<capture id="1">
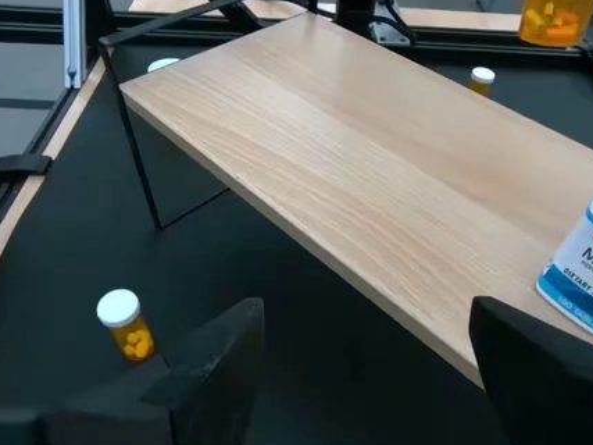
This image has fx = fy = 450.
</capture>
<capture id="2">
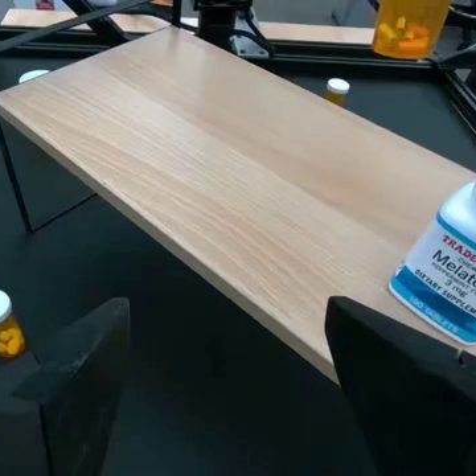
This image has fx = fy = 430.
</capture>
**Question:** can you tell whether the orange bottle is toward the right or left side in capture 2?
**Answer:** right

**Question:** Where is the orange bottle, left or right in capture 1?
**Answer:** right

